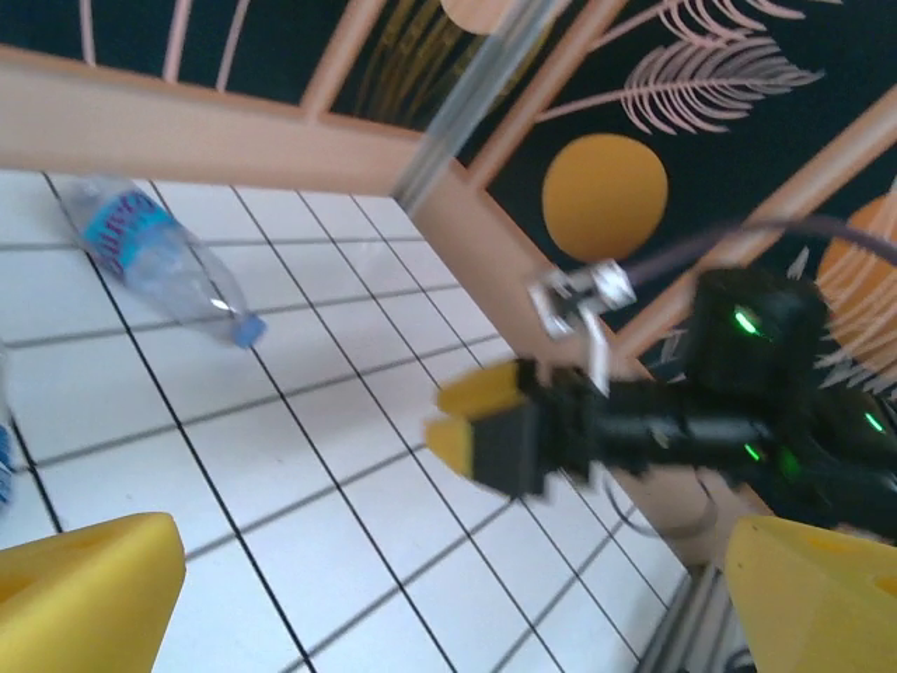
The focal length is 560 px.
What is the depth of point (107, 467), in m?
0.39
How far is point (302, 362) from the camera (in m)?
0.56
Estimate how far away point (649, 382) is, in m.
0.34
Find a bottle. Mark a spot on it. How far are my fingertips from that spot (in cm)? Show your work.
Where the fingertips would meet: pixel (454, 541), depth ~ 9.4 cm
Bottle: pixel (132, 237), depth ~ 45.6 cm
Forward = object depth - fingertip depth = 45.6 - 9.4 = 36.2 cm
Right of the fingertips ~ -26.1 cm
Down from the fingertips ~ -11.9 cm
Straight-line distance = sqrt(forward**2 + right**2 + down**2) = sqrt(36.2**2 + (-26.1)**2 + (-11.9)**2) = 46.2 cm
